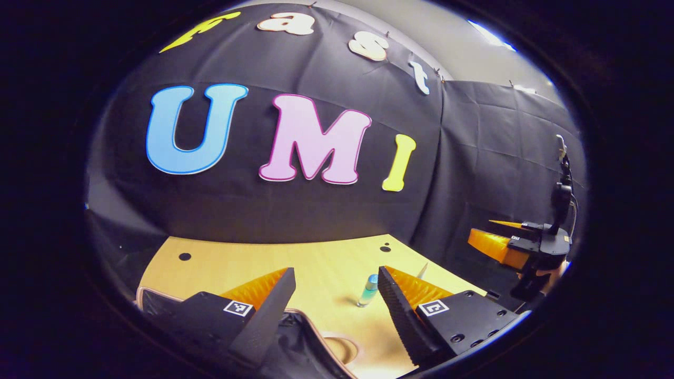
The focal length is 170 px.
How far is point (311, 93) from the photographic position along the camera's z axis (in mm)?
459

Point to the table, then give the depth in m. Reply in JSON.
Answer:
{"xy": [326, 263], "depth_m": 0.576}

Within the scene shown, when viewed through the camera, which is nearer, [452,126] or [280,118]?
[280,118]

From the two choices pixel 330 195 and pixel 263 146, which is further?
pixel 330 195

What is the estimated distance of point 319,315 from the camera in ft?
1.08

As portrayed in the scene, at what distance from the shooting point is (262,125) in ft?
1.41

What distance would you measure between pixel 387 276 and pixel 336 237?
0.62 metres

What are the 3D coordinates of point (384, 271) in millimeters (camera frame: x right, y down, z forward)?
(41, 77, 127)

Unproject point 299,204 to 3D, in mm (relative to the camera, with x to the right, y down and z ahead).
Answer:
(-132, 47, 587)

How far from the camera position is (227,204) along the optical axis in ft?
1.54

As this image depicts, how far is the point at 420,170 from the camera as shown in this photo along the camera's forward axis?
0.84 metres

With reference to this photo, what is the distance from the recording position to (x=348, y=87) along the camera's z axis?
509 millimetres

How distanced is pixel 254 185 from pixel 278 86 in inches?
14.47

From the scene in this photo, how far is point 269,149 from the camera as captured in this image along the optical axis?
465 mm

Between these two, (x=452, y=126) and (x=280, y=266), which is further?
(x=452, y=126)

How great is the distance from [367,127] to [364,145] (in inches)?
3.23

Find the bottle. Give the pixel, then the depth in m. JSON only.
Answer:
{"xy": [368, 290], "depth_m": 0.345}

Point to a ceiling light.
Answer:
(489, 36)

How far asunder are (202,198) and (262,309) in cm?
53.4

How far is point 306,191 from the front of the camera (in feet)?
1.89
